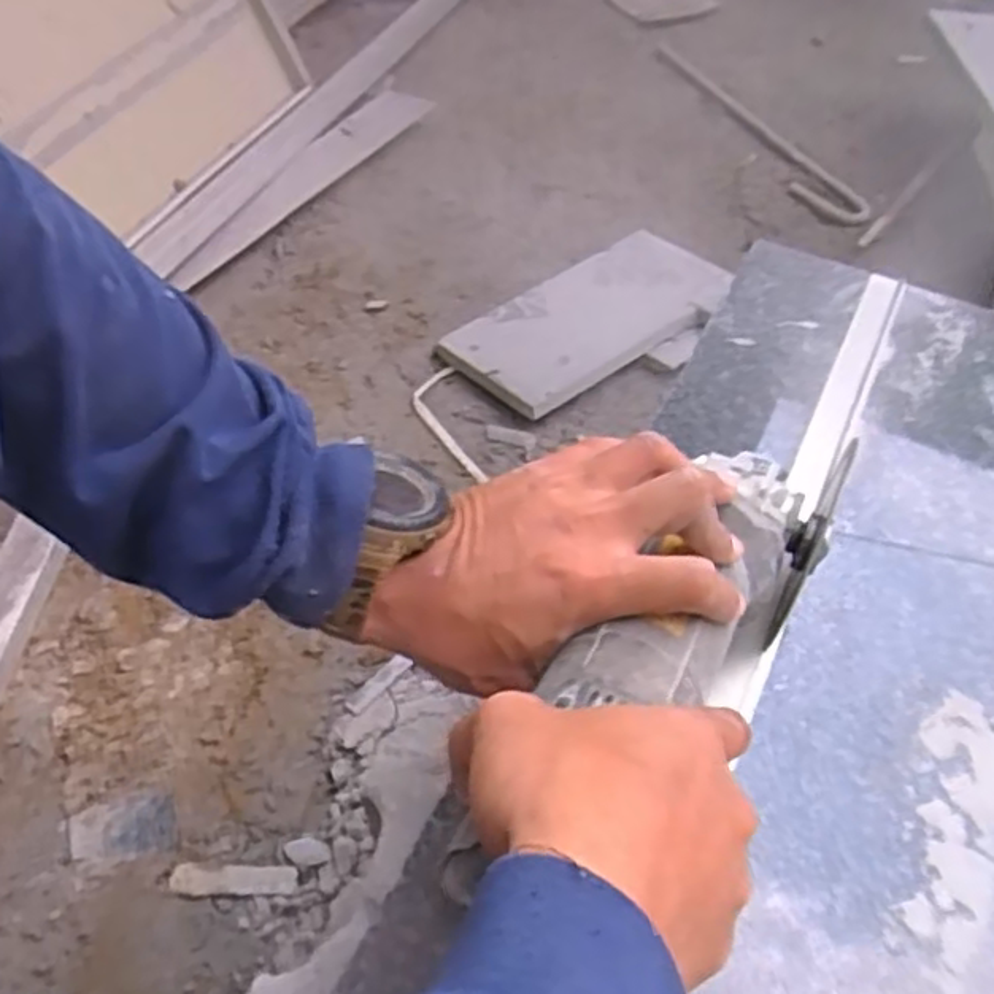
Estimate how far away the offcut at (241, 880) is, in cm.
59.3
